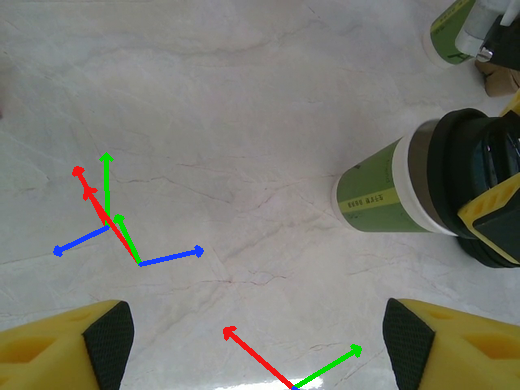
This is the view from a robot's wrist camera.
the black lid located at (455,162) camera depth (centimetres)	19.5
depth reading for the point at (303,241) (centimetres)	29.9
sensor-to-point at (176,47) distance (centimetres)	29.0
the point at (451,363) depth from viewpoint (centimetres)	6.3
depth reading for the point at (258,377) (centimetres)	26.0
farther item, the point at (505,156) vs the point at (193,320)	point at (193,320)
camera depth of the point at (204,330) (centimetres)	25.2
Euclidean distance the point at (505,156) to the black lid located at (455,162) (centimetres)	4.6
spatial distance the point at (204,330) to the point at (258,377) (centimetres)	6.1
